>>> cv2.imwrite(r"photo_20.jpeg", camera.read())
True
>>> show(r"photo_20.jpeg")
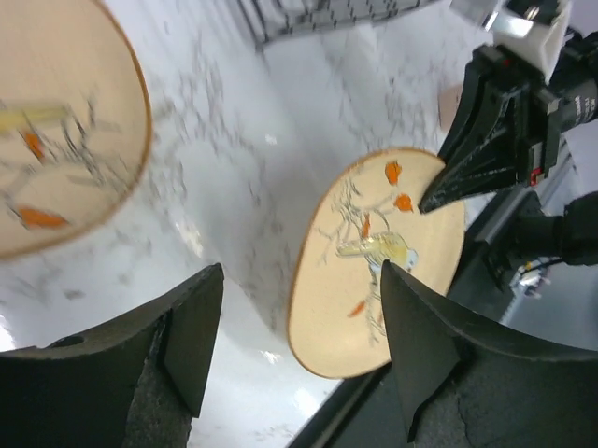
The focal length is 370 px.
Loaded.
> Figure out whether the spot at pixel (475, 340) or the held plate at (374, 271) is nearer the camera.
The spot at pixel (475, 340) is closest.
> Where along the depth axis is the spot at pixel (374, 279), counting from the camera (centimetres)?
Its depth is about 32.0 centimeters.
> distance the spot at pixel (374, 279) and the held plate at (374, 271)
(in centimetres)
It's about 0.9 centimeters.
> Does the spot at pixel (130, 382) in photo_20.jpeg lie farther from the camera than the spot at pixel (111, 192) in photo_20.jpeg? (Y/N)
N
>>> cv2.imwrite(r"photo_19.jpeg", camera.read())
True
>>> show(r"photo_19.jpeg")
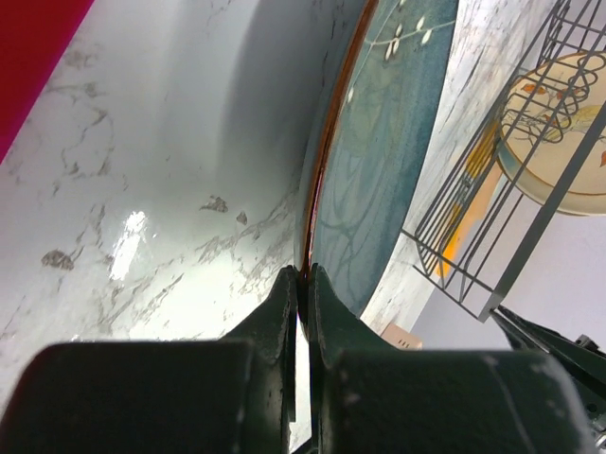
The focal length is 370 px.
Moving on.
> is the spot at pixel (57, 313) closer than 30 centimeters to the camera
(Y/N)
Y
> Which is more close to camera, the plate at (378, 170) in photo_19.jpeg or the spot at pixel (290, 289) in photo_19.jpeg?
The spot at pixel (290, 289) in photo_19.jpeg is closer to the camera.
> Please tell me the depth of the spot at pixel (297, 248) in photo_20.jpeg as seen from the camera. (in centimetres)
It's 34.9 centimeters away.
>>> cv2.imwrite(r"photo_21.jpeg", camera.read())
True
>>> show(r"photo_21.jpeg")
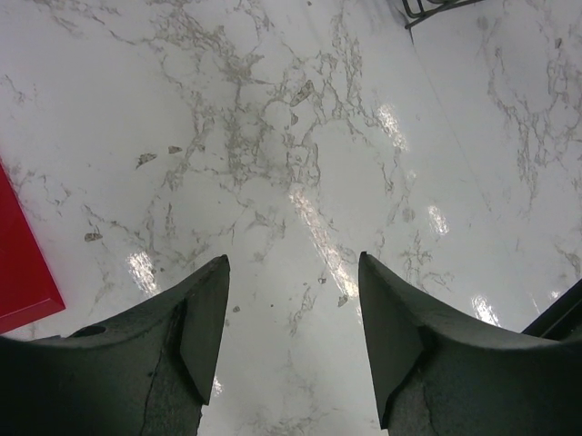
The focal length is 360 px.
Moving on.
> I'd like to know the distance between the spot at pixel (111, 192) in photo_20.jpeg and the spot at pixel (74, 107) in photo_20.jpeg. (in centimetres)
6.3 centimeters
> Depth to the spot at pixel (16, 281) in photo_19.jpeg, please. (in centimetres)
That's 10.8 centimeters.
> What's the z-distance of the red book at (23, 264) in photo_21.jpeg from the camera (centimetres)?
The camera is 21.9 centimeters from the red book at (23, 264) in photo_21.jpeg.
